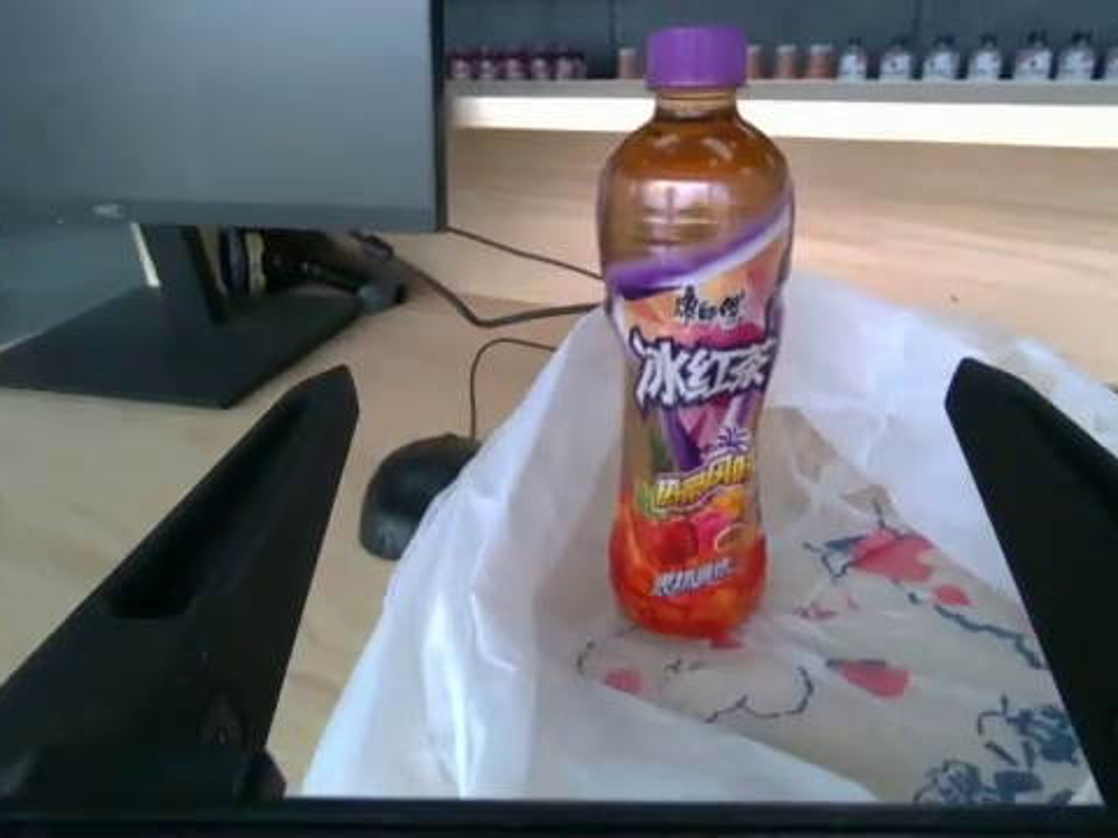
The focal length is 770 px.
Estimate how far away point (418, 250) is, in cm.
68.8
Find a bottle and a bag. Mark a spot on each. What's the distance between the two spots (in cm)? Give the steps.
Bottle: pixel (695, 178), depth ≈ 22.7 cm
Bag: pixel (872, 697), depth ≈ 28.5 cm
Gap in the image plane ≈ 18.9 cm
Depth gap = 28.5 - 22.7 = 5.8 cm
Total distance = √(gap in the image plane² + depth gap²) = √(18.9² + 5.8²) = 19.8 cm
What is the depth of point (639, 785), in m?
0.247
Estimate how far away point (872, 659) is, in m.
0.300
